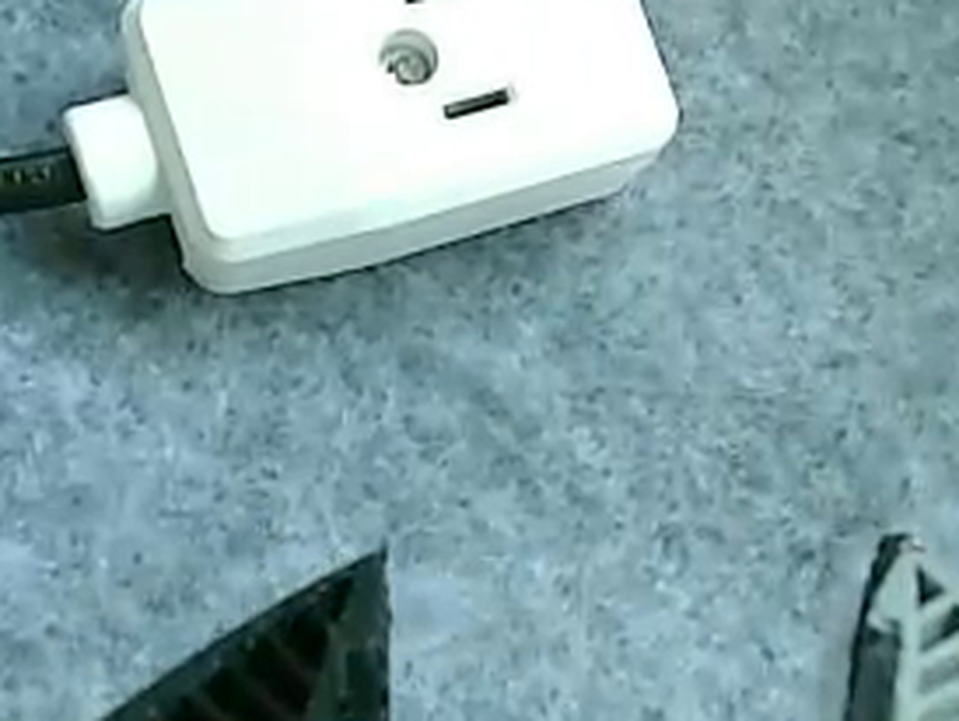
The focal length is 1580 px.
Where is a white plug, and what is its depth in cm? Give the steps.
Position in the image: (383, 85)
Opposite edges: (82, 174), (642, 10)
Apparent span = sqrt((642 - 82)^2 + (174 - 10)^2) = 584 px
Real span ≈ 5.7 cm
Distance from the camera = focal length * real span / apparent span = 1580 * 5.7 / 584 = 15.4 cm
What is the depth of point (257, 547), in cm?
15.8
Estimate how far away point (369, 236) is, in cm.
15.2
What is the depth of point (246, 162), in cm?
14.7
